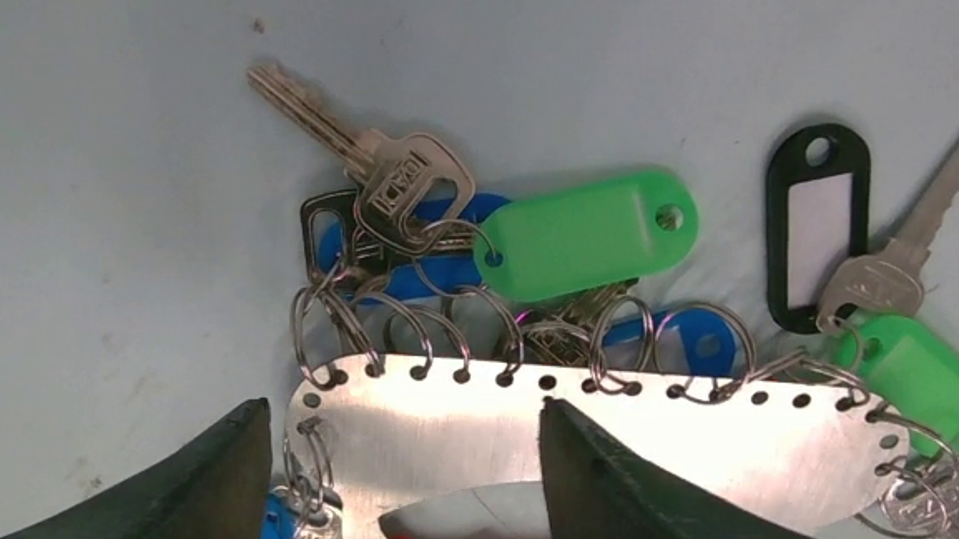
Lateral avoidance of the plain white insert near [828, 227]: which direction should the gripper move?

left

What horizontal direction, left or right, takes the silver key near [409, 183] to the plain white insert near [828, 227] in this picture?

right

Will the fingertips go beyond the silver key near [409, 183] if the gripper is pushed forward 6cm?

yes

